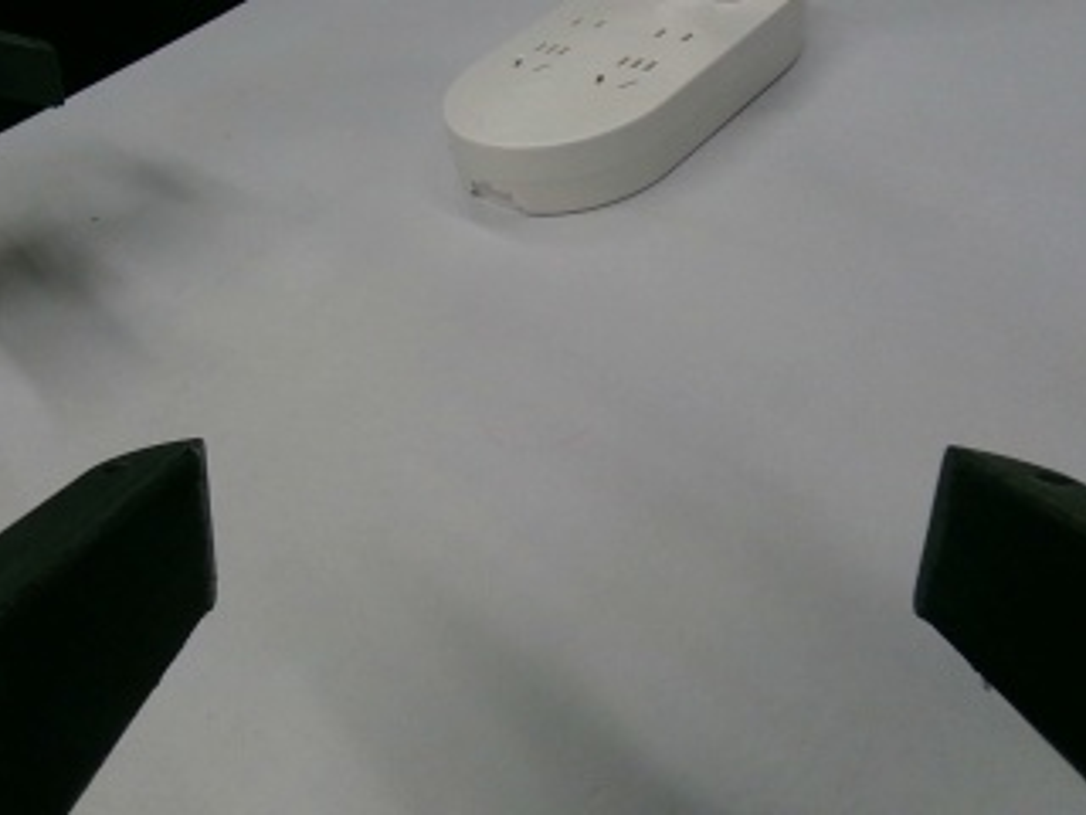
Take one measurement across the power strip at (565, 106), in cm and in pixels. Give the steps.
Real size ≈ 11.6 cm
Edge pixels: (446, 106), (741, 106)
Size in the image = 741 − 446 = 295 px
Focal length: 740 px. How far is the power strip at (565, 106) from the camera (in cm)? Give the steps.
Depth = focal length × real size ÷ size in the image = 740 × 11.6 ÷ 295 = 29.1 cm
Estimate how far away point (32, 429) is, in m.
0.273
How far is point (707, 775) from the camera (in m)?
0.147
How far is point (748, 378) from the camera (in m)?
0.208
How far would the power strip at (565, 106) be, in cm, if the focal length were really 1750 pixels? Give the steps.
Depth = focal length × real size ÷ size in the image = 1750 × 11.6 ÷ 295 = 68.8 cm
